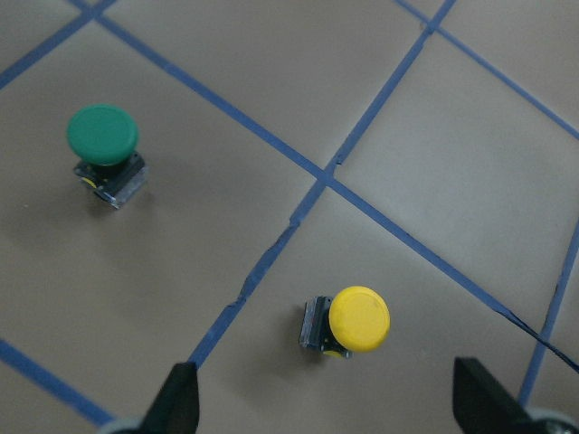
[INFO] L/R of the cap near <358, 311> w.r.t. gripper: Right.
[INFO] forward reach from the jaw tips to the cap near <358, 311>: 85 millimetres.
